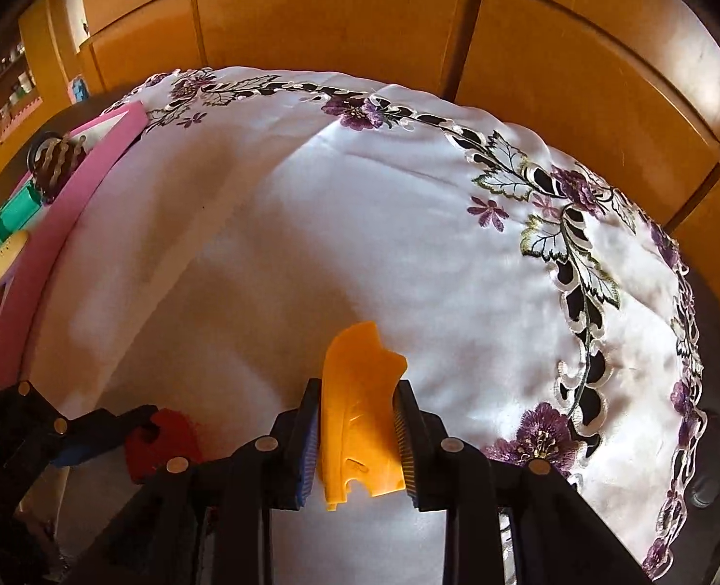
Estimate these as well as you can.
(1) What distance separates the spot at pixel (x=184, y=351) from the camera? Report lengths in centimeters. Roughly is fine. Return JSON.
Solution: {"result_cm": 12}
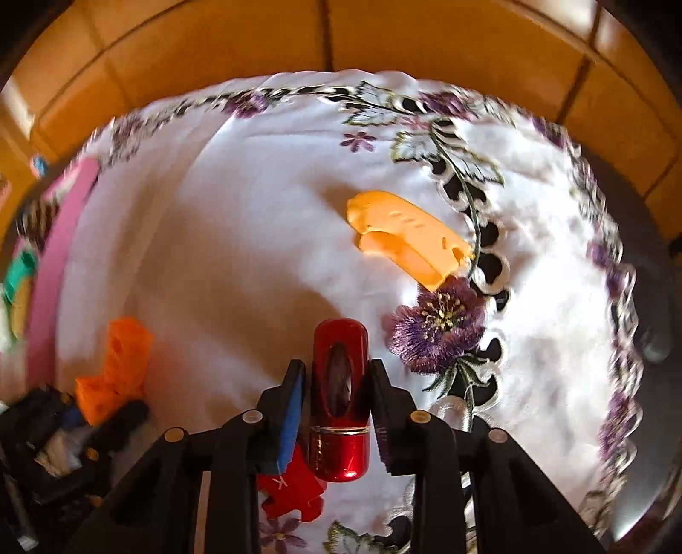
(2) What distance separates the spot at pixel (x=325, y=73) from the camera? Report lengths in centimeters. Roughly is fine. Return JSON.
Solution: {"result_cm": 23}
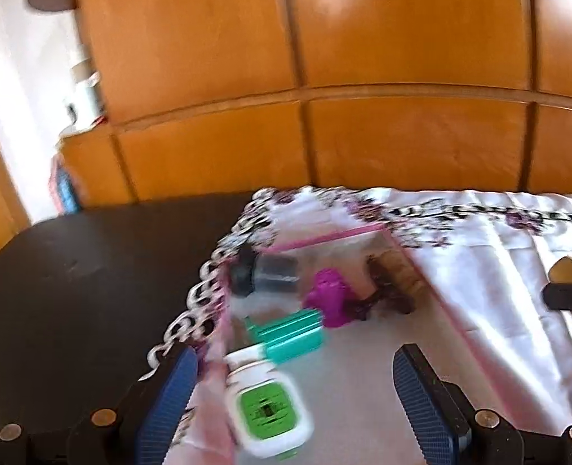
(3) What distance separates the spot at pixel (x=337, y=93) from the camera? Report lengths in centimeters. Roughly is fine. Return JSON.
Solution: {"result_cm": 51}
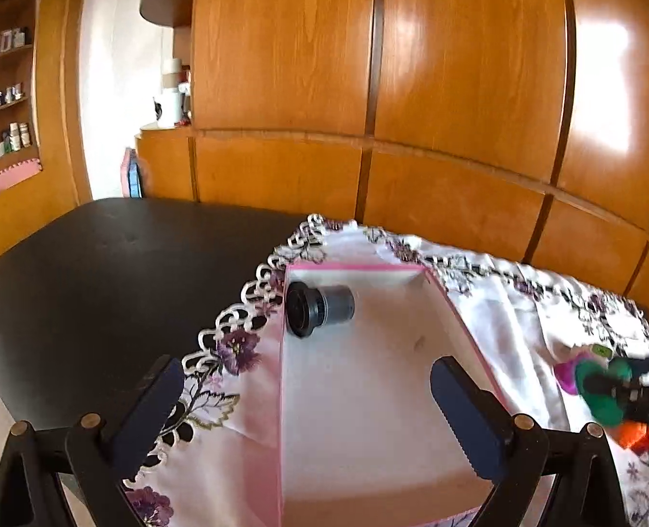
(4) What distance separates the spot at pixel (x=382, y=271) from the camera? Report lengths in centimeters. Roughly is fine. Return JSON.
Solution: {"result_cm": 38}
